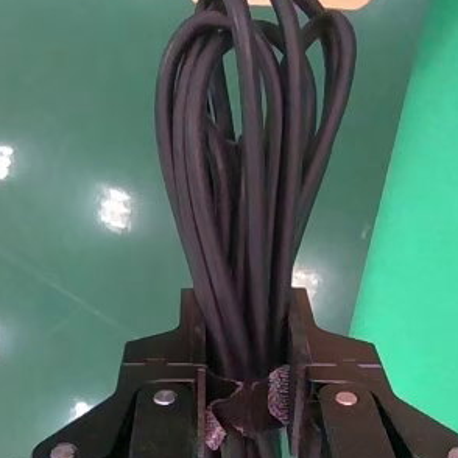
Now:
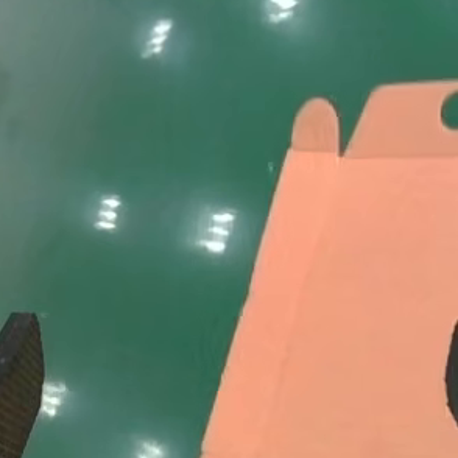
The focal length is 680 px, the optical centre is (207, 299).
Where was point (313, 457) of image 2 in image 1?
out of view
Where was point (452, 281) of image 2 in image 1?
out of view
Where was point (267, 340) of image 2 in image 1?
out of view
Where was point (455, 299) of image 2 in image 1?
out of view
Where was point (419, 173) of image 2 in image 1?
out of view
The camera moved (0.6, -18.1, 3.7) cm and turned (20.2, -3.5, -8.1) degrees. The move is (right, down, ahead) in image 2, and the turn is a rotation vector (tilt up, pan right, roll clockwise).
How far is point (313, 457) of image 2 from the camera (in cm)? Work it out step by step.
Match in image 1: out of view, so can't triangulate
Estimated depth ≈ 43.1 cm
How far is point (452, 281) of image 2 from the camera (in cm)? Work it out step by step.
Match in image 1: out of view, so can't triangulate
Estimated depth ≈ 38.6 cm
